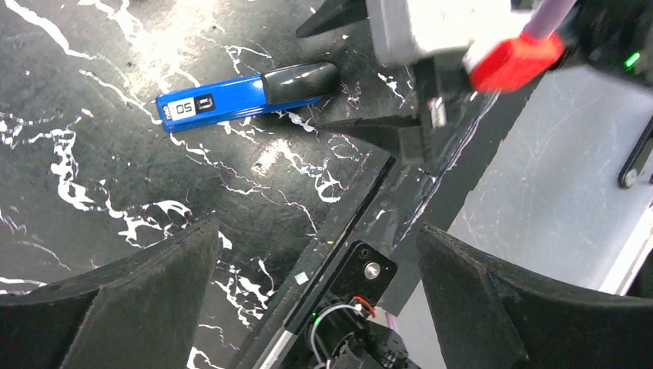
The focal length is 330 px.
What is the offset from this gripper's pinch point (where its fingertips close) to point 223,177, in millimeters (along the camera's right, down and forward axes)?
(-88, -27, 161)

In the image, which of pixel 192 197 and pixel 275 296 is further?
pixel 275 296

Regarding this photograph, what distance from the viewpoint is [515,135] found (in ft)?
1.465

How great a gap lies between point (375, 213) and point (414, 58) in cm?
28.5

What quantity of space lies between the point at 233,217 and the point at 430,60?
0.249m

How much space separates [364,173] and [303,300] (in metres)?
0.157

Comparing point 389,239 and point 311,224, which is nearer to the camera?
point 311,224

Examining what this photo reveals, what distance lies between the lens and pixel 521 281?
0.263 feet

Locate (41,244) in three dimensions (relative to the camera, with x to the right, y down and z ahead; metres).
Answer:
(-0.224, 0.045, 0.264)

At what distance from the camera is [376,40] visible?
125mm

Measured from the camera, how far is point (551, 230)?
511mm

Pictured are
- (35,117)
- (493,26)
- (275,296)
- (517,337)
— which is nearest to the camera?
(517,337)

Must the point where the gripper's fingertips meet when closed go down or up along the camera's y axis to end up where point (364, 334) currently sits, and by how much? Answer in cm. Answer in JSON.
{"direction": "down", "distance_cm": 10.7}

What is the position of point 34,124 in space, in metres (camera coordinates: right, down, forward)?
(-0.218, -0.048, 0.250)

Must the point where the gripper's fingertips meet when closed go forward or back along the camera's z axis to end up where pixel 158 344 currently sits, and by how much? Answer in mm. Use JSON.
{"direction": "back", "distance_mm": 53}

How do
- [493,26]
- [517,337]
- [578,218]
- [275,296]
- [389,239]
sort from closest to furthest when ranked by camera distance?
[517,337]
[493,26]
[275,296]
[389,239]
[578,218]

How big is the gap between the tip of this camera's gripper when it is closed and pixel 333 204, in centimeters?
21.1

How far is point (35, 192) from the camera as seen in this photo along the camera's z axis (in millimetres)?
257

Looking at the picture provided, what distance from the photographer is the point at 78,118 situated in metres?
0.260

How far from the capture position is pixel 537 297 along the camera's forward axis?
0.222ft

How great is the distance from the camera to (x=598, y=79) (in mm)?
495

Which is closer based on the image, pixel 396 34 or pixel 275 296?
pixel 396 34

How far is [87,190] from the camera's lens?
0.270 metres

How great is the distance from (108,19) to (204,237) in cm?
22.9

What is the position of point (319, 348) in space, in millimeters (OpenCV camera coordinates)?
(0, 164, 336)

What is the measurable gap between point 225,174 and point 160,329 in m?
0.224

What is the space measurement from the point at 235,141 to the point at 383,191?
0.579ft
